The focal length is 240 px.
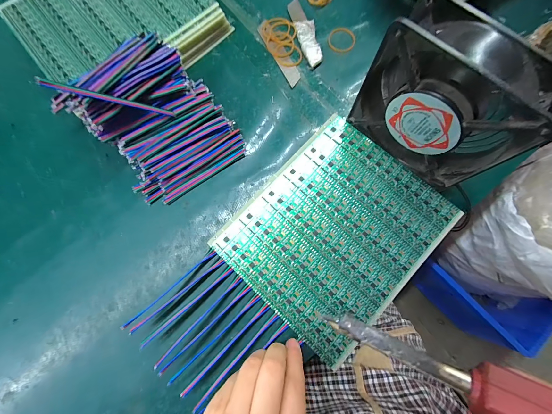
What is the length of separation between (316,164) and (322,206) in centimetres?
4.6

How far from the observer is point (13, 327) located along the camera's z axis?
228 millimetres

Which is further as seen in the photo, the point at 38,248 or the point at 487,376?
the point at 38,248

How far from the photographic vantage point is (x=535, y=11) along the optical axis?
294 millimetres

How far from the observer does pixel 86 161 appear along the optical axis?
266 mm

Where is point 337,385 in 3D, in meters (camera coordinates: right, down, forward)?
(0.074, 0.215, 0.295)

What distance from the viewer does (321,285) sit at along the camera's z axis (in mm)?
232

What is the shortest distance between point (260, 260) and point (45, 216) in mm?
228

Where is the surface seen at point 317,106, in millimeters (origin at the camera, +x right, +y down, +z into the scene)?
(46, -113, 274)

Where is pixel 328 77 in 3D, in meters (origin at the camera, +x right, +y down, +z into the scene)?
(0.061, -0.150, 0.283)

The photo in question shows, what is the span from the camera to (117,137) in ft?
0.776

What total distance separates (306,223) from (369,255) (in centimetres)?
6.8

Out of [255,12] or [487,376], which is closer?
[487,376]

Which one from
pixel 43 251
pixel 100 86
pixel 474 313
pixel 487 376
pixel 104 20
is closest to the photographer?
pixel 487 376

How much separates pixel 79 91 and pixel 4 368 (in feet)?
0.842

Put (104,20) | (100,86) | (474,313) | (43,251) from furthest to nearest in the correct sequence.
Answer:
(474,313)
(104,20)
(43,251)
(100,86)

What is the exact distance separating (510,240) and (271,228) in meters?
0.574

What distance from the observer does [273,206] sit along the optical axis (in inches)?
9.84

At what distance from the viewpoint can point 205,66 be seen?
0.288 metres

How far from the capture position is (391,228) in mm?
241

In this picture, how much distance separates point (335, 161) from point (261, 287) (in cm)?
14.8

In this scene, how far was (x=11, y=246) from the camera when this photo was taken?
0.250 meters

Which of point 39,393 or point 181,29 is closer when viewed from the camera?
point 39,393
